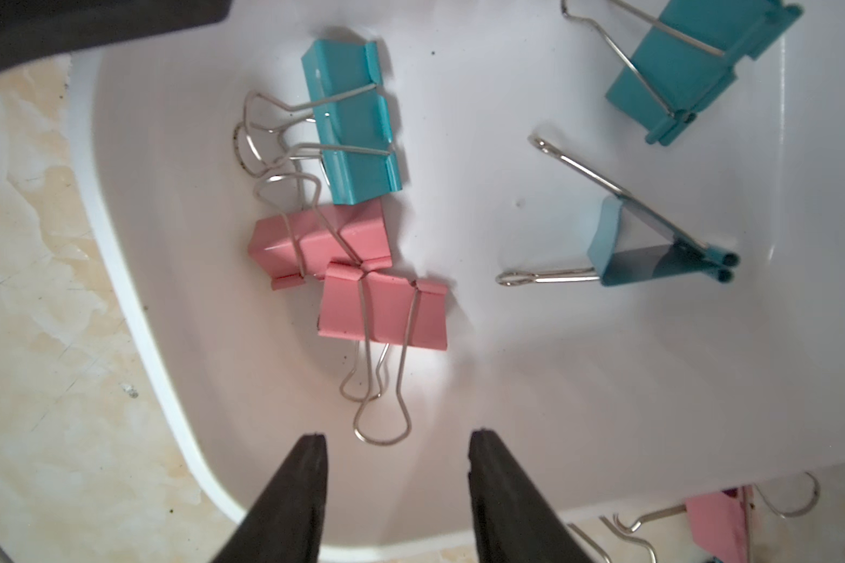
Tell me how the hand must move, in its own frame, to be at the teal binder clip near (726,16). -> 0.091 m right, then 0.099 m up, then 0.055 m forward
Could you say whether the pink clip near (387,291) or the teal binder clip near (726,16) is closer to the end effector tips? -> The pink clip
